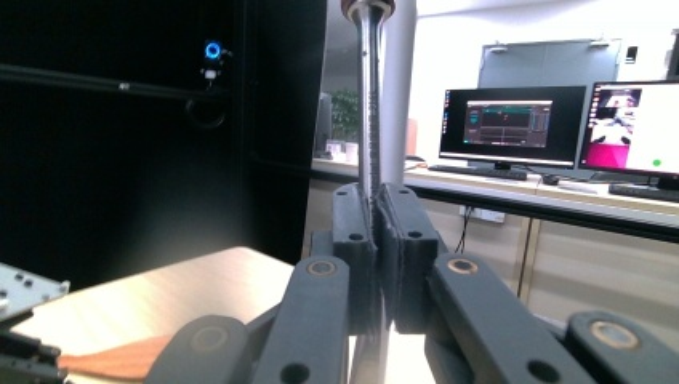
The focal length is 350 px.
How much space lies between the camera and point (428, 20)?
168.35 inches

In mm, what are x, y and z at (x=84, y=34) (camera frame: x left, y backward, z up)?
(840, -1143, 519)

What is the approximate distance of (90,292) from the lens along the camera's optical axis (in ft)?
1.808

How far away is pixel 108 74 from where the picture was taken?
1214mm

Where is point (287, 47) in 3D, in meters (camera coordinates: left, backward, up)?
(0.212, -1.455, 0.603)

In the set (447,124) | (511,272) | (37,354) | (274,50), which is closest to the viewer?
(37,354)

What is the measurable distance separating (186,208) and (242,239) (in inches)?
11.35

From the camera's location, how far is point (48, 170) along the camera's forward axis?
1.124 meters

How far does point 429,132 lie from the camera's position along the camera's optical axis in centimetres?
434.8

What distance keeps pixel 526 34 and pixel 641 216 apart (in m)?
3.350

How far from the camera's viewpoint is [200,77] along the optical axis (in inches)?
59.99

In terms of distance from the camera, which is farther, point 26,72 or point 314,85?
point 314,85

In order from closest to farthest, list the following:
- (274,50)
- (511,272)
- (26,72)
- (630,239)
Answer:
(26,72) < (630,239) < (511,272) < (274,50)

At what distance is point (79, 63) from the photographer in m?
1.139

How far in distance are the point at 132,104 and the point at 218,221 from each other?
0.651m

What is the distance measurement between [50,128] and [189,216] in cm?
62.3

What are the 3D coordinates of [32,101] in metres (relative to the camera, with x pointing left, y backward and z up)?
(0.934, -1.057, 0.274)

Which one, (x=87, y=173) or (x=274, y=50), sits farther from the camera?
(x=274, y=50)

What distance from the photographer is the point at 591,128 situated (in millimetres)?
1401

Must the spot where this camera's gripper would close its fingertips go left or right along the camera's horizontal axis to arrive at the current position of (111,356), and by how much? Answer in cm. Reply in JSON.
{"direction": "left", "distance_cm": 27.3}

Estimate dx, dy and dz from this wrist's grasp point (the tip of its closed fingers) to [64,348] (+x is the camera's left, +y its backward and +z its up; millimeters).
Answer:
(338, -304, -183)

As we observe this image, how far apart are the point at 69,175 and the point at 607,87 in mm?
2014

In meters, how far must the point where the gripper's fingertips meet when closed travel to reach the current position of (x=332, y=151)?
2.032

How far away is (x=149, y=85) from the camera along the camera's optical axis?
132.1 centimetres

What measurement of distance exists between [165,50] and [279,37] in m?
0.456

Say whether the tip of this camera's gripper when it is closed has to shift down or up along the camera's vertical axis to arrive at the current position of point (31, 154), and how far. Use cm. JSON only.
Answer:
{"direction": "up", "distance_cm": 12.1}
